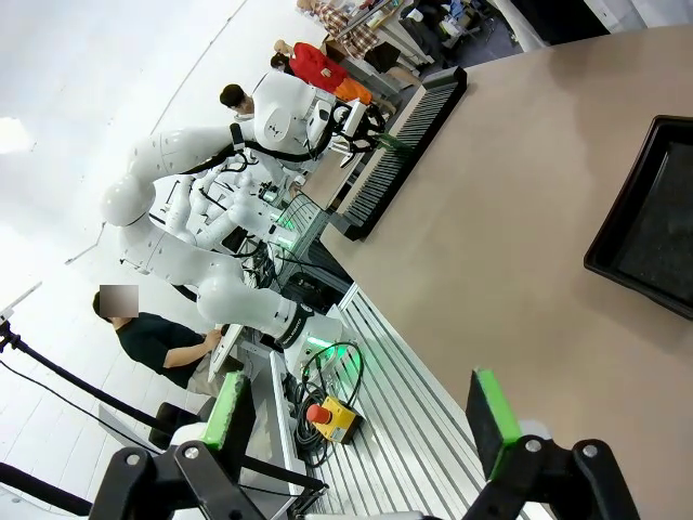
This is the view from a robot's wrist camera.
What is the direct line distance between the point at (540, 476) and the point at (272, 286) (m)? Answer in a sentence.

My estimate is 2.04 m.

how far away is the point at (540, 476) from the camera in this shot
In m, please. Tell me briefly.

Estimated at 0.08 m.

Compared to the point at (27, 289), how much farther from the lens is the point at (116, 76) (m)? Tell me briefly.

Roughly 1.12 m farther from the camera.

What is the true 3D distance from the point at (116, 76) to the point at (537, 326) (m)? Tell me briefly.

roughly 5.66 m

